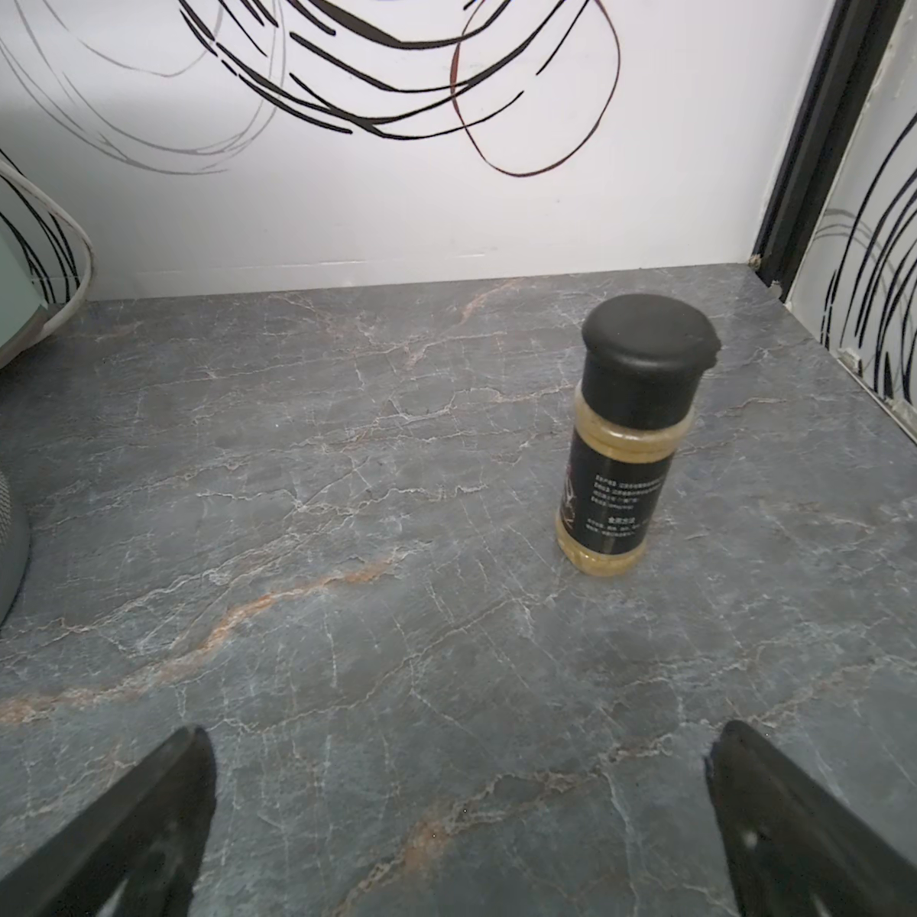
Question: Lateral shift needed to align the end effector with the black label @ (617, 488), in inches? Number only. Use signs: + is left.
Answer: -2.2

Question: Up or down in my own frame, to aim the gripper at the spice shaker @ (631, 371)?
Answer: up

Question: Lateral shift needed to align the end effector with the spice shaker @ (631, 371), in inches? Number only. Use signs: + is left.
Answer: -2.0

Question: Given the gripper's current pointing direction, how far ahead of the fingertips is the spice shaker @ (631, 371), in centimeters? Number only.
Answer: 8.9

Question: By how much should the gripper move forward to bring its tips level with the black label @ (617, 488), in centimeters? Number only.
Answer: 10.2

